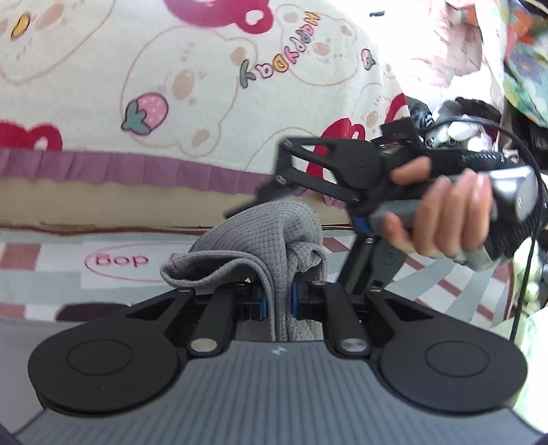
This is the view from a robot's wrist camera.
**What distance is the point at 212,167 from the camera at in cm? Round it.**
45 cm

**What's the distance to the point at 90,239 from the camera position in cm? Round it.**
33 cm

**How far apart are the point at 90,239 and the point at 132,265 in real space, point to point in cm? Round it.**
10 cm

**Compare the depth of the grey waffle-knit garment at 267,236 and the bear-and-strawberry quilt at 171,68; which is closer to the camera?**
the grey waffle-knit garment

